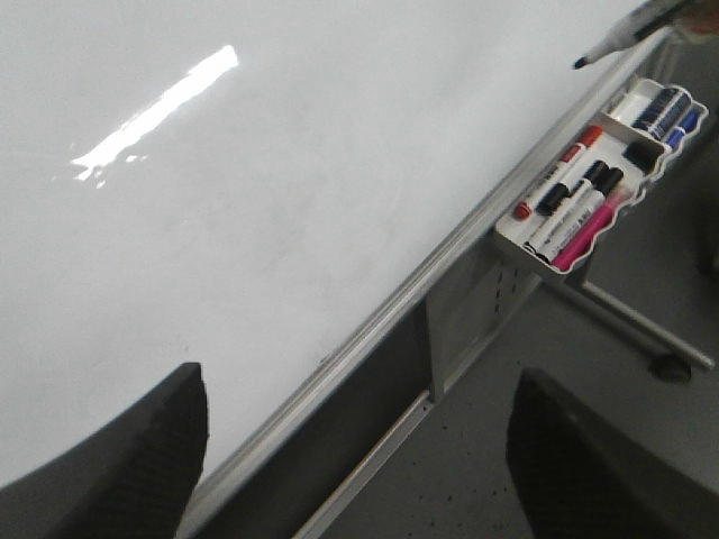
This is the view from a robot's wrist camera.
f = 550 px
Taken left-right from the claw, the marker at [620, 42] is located 12.6 cm right.
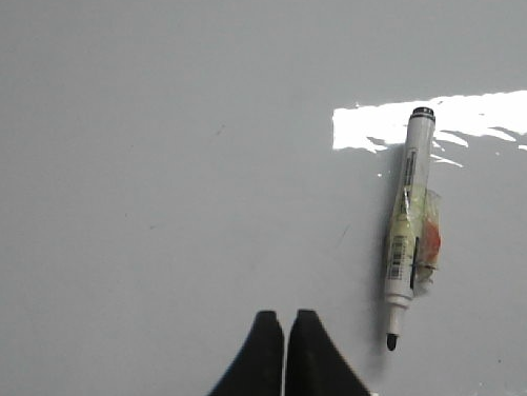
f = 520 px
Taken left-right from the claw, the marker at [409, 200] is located 7.0 cm right.
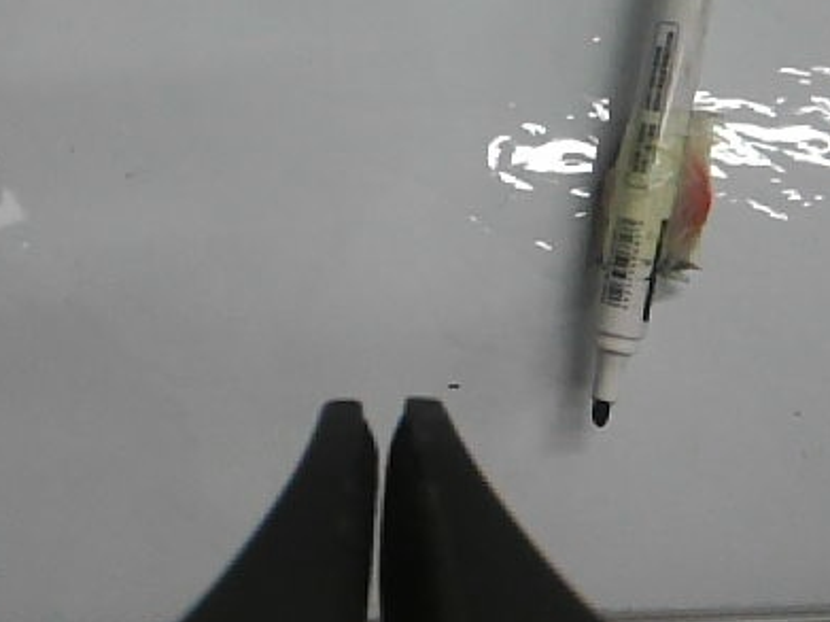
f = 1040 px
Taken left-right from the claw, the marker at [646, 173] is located 7.1 cm right.
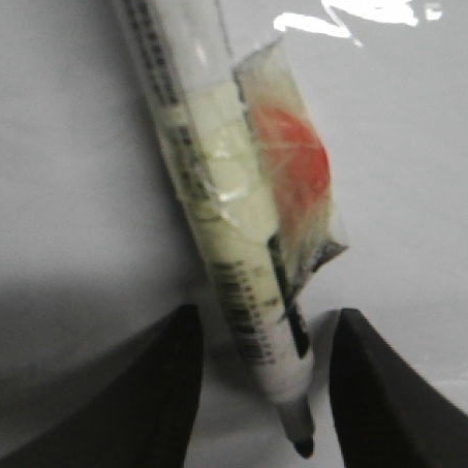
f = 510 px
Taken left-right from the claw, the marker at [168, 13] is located 1.4 cm left.
